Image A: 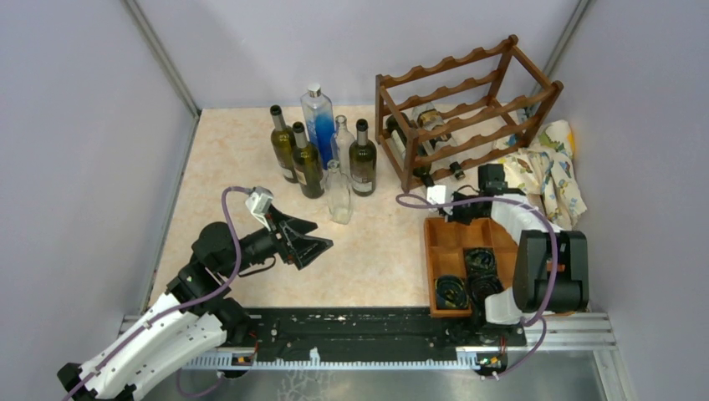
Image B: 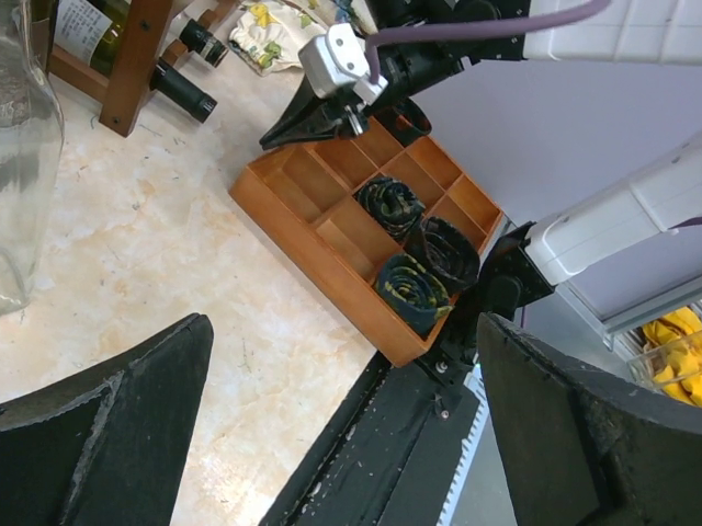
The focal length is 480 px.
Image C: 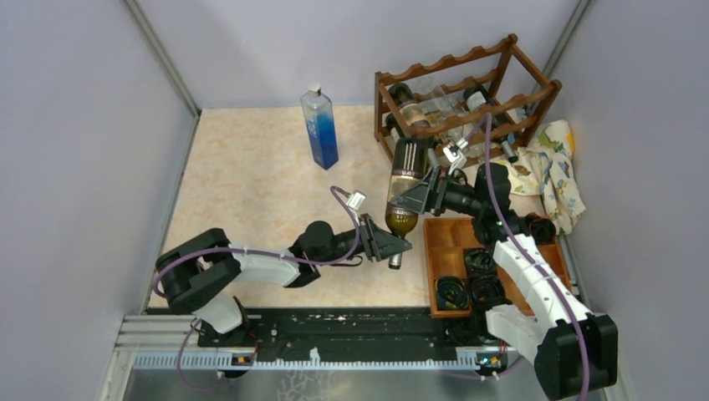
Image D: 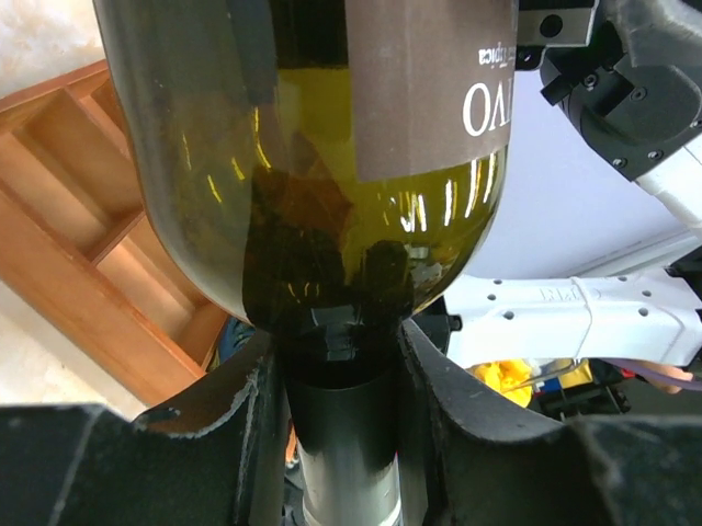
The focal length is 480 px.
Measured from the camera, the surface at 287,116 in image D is 70mm away.
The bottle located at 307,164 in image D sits 73mm from the camera.
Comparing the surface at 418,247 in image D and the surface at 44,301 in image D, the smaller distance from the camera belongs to the surface at 418,247 in image D.
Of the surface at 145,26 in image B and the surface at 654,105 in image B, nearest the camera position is the surface at 145,26 in image B.
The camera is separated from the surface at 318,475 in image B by 400mm.
